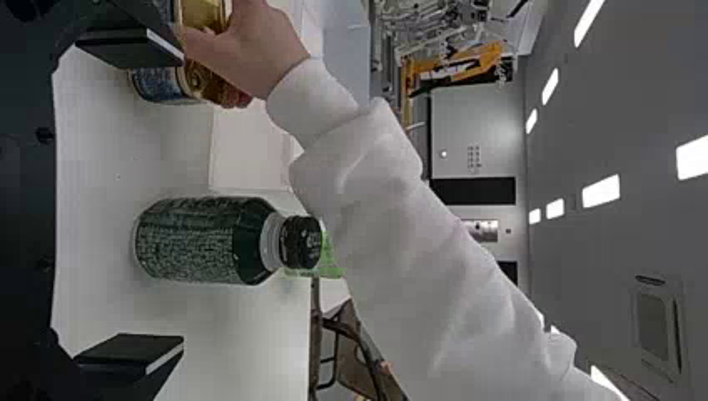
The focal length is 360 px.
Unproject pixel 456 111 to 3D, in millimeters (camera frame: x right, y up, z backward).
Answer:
(1946, 1753, -7214)

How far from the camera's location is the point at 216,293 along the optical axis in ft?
1.148

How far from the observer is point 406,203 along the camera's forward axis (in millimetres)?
239

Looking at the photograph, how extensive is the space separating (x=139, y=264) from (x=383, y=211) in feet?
0.601

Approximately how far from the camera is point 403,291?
0.240 metres

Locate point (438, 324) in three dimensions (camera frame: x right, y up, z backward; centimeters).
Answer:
(5.1, -8.1, -23.3)

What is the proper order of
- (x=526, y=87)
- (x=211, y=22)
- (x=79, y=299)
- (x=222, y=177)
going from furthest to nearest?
(x=526, y=87), (x=222, y=177), (x=211, y=22), (x=79, y=299)

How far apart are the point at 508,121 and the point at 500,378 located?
750.5 centimetres

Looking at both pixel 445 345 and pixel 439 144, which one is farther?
pixel 439 144

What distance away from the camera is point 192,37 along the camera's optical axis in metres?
0.235

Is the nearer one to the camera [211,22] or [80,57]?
[80,57]

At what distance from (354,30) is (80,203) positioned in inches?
20.14

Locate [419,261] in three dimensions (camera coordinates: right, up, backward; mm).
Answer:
(40, -41, -237)

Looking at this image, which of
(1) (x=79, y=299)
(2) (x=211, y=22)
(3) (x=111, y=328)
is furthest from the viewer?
(2) (x=211, y=22)

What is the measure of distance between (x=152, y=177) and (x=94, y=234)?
0.062 m

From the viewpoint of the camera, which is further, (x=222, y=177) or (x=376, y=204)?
(x=222, y=177)

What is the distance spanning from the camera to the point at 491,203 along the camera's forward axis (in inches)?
273.36

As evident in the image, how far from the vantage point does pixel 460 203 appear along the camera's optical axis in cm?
701.8

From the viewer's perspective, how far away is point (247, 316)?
40.4cm

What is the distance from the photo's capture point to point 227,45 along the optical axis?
9.39 inches

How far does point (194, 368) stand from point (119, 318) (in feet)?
0.330

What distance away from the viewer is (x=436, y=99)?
7266mm

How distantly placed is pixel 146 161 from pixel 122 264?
77 millimetres
